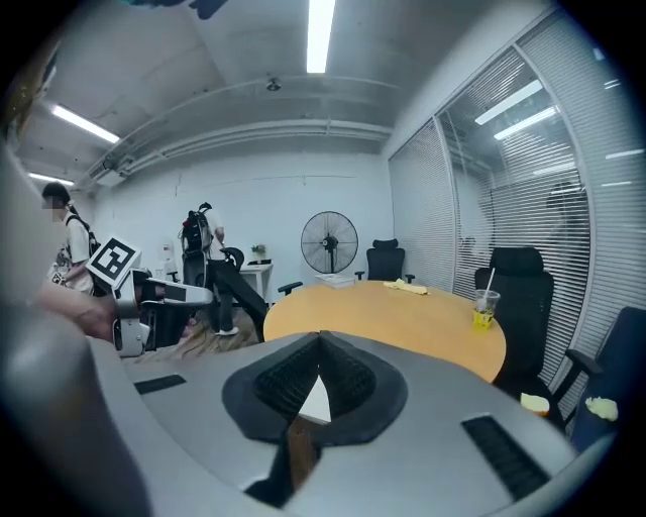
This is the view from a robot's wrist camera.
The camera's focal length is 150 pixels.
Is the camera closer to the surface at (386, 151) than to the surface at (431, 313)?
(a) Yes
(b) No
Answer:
(b) No
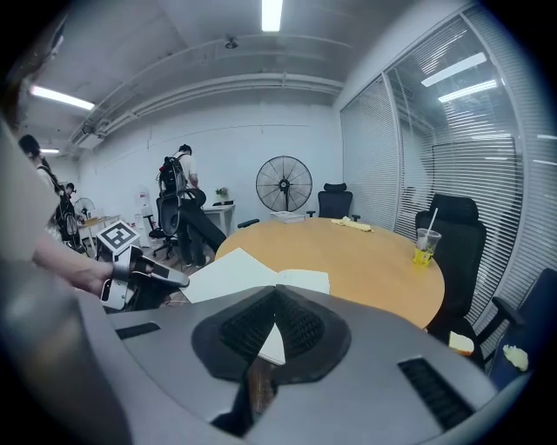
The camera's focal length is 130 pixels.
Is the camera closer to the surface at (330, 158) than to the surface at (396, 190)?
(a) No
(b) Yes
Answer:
(a) No
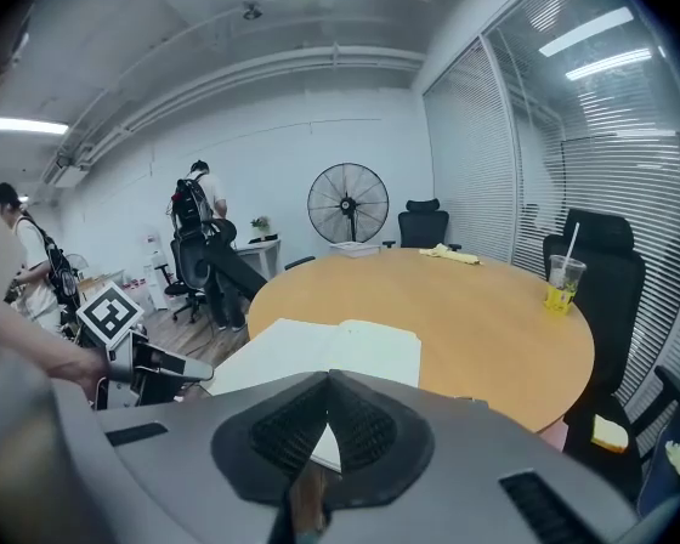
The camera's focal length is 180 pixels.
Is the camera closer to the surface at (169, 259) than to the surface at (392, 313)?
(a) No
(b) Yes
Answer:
(a) No
